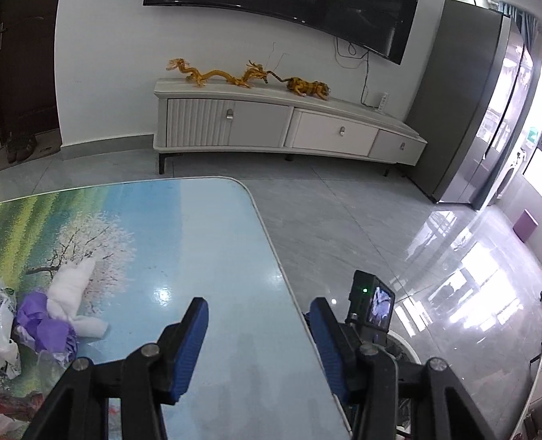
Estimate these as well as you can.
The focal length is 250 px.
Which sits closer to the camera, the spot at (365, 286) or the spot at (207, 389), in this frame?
The spot at (207, 389)

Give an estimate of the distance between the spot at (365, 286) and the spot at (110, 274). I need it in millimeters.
~256 millimeters

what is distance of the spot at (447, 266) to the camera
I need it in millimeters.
~1083 millimeters

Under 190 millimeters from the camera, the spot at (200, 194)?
No

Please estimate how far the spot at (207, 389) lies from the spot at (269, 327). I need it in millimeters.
~69 millimeters

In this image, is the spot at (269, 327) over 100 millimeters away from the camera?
Yes

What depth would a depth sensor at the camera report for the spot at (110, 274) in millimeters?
~177 millimeters

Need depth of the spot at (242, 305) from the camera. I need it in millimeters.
~189 millimeters

